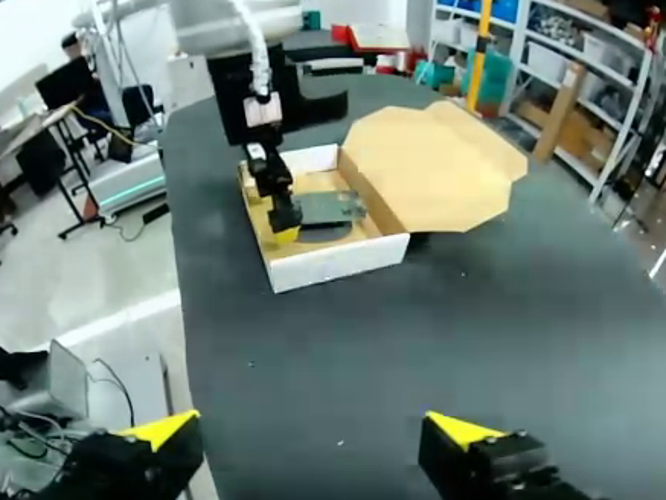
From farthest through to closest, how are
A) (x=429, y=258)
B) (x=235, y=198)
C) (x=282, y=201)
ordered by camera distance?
(x=235, y=198) → (x=429, y=258) → (x=282, y=201)

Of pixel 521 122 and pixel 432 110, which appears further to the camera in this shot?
pixel 521 122

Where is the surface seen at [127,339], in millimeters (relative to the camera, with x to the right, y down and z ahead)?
(-819, 334, 1047)

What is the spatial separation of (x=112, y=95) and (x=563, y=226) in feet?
6.795

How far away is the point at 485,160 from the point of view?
34.8 cm

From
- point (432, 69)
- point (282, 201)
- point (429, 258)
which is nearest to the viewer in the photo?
point (282, 201)

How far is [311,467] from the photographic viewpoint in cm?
20.0

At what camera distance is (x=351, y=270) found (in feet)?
1.072

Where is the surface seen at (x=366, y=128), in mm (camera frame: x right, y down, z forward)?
(51, -178, 443)

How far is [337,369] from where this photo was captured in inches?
10.17

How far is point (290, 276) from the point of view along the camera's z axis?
300mm

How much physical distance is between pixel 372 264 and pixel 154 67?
321.1 cm

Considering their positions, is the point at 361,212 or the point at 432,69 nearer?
the point at 361,212

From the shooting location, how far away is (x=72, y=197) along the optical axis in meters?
1.833

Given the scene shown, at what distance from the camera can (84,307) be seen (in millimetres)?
1145

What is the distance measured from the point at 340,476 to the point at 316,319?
0.144 m

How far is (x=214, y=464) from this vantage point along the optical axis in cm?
19.6

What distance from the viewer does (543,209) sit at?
443 mm

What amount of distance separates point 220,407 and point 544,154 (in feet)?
8.846

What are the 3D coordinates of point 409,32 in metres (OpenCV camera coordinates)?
(0.894, -2.475, 2.933)

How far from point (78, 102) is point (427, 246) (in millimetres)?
1923

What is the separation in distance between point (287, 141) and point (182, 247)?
0.281 m
